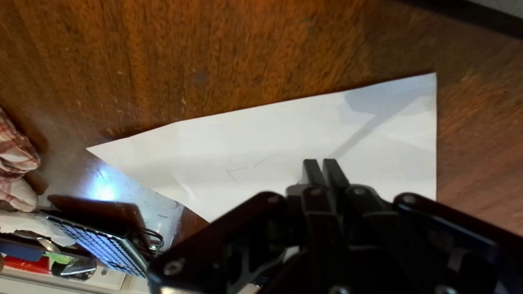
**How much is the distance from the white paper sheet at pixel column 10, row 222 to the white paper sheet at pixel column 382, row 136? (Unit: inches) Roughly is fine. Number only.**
26

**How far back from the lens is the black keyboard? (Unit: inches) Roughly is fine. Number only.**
21

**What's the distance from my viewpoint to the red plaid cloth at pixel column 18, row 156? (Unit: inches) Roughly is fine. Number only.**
11

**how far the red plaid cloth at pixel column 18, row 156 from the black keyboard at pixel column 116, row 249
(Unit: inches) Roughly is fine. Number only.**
12

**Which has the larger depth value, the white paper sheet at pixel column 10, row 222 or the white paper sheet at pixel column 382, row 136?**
white paper sheet at pixel column 10, row 222

